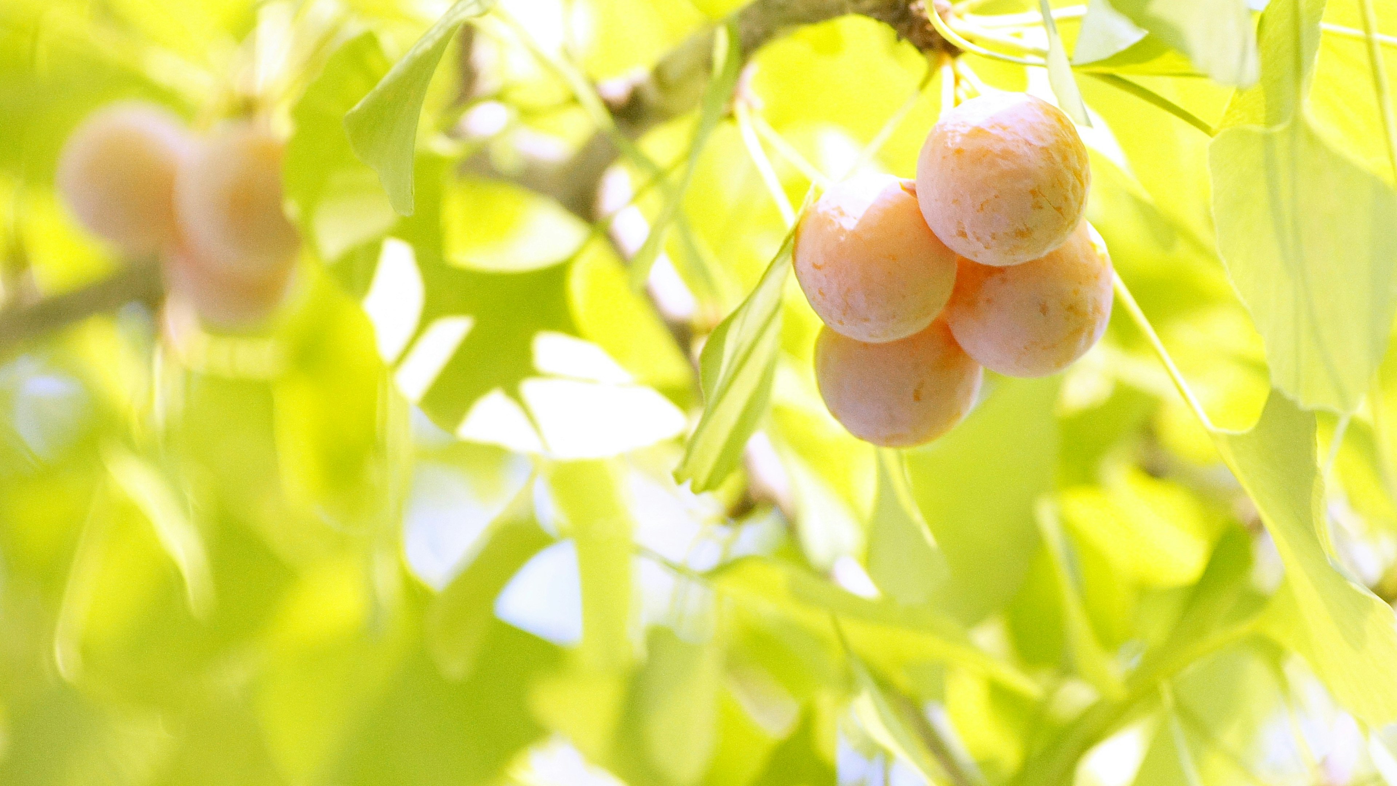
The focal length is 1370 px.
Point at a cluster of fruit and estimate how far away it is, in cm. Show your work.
Location: (954, 272)
Edge pixels: (834, 414), (1074, 126)
Size in the image = √((1074 - 834)² + (414 - 126)²) = 375 px
Physical size ≈ 5.0 cm
Distance from the camera = focal length × physical size / size in the image = 1370 × 5.0 / 375 = 18.3 cm
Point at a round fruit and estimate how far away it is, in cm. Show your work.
Location: (1003, 178)
Edge pixels: (932, 230), (1074, 126)
Size in the image = √((1074 - 932)² + (230 - 126)²) = 176 px
Physical size ≈ 2.2 cm
Distance from the camera = focal length × physical size / size in the image = 1370 × 2.2 / 176 = 17.1 cm
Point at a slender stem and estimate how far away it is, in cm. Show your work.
Location: (1161, 351)
Edge pixels: (1111, 273), (1212, 429)
Size in the image = √((1212 - 1111)² + (429 - 273)²) = 186 px
Physical size ≈ 2.8 cm
Distance from the camera = focal length × physical size / size in the image = 1370 × 2.8 / 186 = 20.6 cm
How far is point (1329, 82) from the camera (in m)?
0.209
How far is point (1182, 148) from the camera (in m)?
0.261
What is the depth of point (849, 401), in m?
0.198
